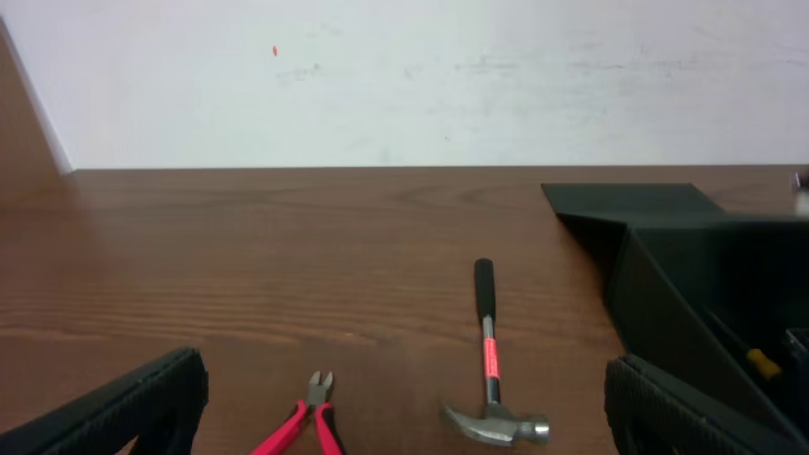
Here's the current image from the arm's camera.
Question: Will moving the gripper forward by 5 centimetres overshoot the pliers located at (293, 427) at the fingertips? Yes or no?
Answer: no

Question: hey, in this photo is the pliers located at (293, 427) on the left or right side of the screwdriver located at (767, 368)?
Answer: left

